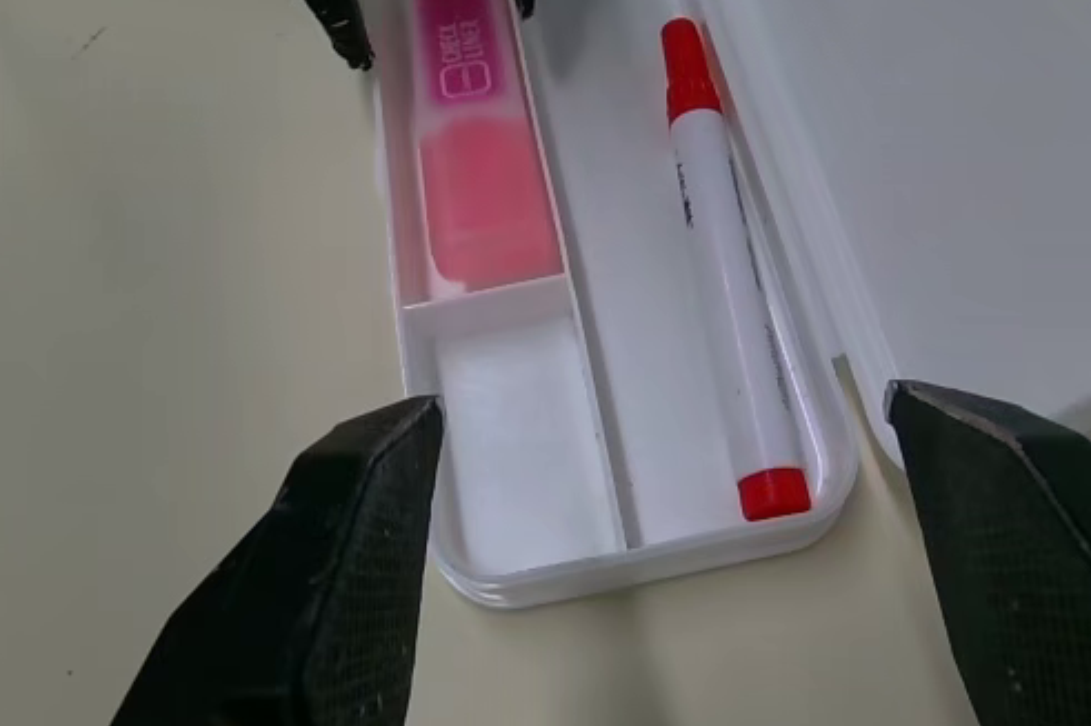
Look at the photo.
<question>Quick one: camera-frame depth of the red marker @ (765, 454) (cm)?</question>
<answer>17.9 cm, roughly.</answer>
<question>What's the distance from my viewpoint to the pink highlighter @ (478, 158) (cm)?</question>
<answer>Its depth is about 21.9 cm.</answer>
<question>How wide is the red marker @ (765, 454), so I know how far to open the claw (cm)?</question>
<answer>My estimate is 1.3 cm.</answer>
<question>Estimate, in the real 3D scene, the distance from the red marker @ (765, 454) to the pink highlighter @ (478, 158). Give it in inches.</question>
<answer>About 4.0 in.</answer>
